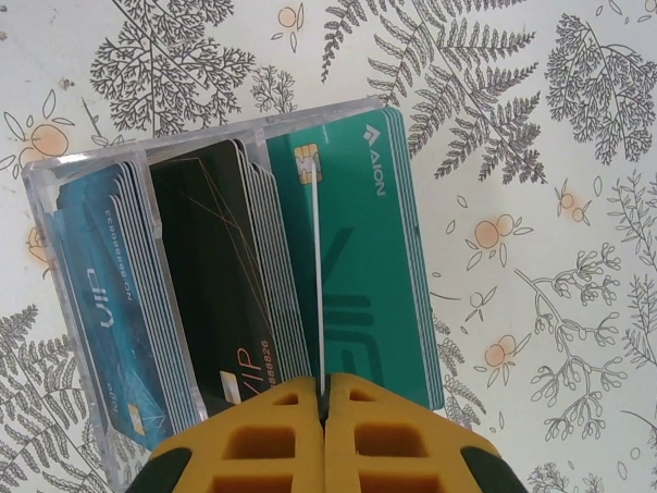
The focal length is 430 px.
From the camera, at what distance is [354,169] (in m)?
0.112

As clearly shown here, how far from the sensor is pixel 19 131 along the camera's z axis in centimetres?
15.5

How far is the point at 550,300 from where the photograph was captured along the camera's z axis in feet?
0.677

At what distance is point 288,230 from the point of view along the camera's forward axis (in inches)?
4.65

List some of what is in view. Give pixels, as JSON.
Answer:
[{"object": "thin teal credit card", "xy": [319, 255]}, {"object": "clear box", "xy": [54, 184]}]

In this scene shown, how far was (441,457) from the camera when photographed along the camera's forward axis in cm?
6.2

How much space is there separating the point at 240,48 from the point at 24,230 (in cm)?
10.8

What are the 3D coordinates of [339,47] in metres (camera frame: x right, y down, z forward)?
(0.005, -0.081, 0.173)

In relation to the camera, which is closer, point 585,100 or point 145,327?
point 145,327

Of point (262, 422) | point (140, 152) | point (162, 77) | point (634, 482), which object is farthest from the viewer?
point (634, 482)

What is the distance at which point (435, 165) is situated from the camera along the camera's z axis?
0.614 ft

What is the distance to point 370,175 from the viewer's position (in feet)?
0.364

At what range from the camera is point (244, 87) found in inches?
6.62

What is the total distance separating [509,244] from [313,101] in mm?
110

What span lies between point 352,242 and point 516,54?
0.134m

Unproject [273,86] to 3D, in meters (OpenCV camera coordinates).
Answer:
(-0.022, -0.064, 0.170)

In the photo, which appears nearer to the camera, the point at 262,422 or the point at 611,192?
the point at 262,422

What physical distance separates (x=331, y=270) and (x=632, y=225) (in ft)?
0.574
